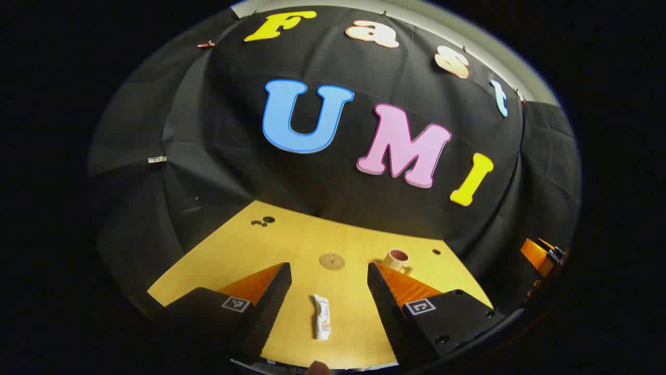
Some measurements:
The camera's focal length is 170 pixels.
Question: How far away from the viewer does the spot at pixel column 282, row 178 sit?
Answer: 68.2 cm

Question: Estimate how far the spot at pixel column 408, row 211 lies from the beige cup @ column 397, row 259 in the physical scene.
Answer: 30.7 cm

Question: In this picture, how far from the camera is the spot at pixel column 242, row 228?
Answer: 53.0 cm

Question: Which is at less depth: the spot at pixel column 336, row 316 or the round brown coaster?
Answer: the spot at pixel column 336, row 316

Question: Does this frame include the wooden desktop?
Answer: yes

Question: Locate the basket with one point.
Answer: not in frame

